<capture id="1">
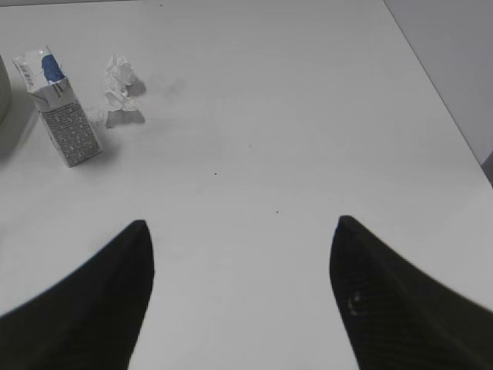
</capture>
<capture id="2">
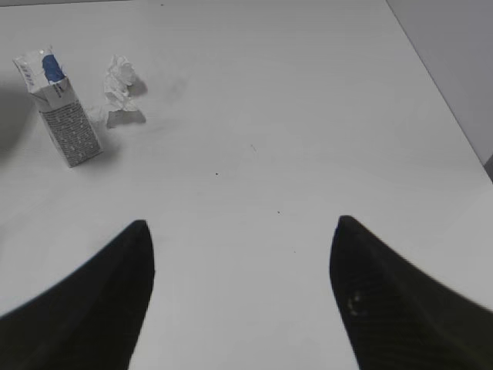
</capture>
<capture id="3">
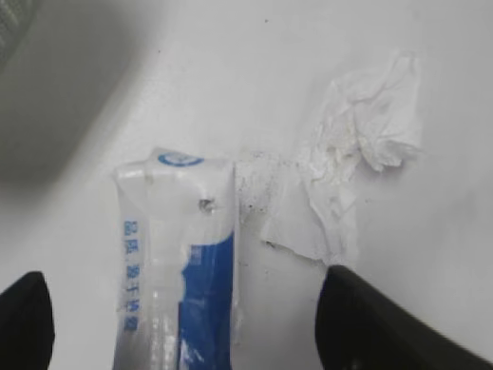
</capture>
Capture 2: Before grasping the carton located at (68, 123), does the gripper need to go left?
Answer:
Yes.
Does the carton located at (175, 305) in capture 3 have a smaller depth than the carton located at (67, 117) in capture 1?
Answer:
Yes.
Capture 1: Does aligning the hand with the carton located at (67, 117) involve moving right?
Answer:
No.
